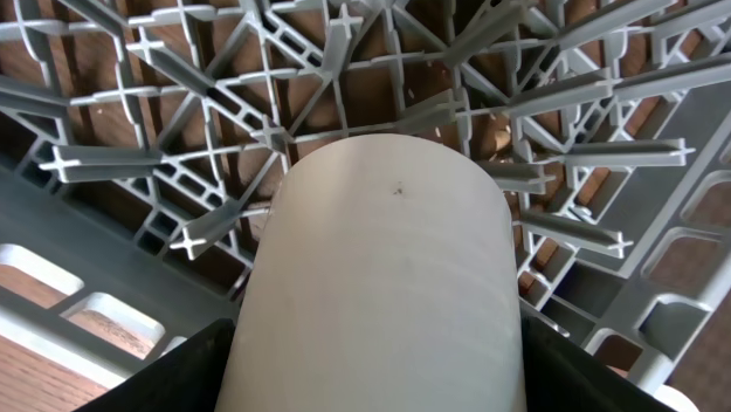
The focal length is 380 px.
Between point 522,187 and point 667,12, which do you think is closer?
point 522,187

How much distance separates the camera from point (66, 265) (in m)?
0.166

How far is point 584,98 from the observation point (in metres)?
0.181

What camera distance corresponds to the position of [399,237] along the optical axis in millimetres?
78

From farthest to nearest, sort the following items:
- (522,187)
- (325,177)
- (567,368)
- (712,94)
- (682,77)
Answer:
(712,94) → (682,77) → (522,187) → (325,177) → (567,368)

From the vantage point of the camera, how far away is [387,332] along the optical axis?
6.8 centimetres

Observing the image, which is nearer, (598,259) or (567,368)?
(567,368)

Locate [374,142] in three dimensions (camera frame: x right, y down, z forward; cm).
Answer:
(0.2, -1.5, 9.1)

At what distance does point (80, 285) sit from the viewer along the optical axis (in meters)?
0.164

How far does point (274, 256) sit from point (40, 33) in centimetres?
21.2

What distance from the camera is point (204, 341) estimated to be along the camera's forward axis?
7.9 centimetres

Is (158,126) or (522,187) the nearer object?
(522,187)

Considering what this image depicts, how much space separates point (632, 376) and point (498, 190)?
15.9 cm

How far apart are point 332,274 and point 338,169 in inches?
1.03

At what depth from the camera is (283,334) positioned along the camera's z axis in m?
0.071

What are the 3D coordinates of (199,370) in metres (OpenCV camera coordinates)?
(-0.033, 0.032, 0.075)

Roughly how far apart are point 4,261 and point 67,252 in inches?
0.81

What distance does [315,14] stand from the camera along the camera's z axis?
0.223m

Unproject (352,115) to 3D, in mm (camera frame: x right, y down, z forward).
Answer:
(-8, -56, 237)

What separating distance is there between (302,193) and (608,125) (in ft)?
0.819

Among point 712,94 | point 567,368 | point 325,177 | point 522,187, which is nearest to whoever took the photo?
point 567,368

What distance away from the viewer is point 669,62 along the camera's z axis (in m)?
0.258

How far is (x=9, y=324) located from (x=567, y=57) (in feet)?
1.020
